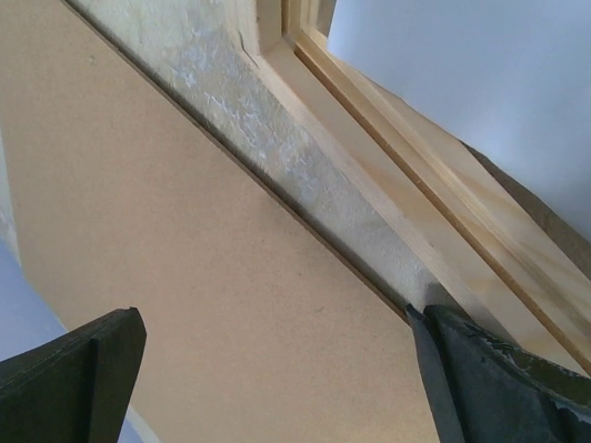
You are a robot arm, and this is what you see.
Prompt: Which is more near to the fingers, the brown backing board at column 278, row 395 or the wooden moulding at column 513, row 280?
Response: the wooden moulding

Prompt: How much space is there between your fingertips and the white sheet at column 589, row 68 (centimeters)?
Response: approximately 10.2 cm

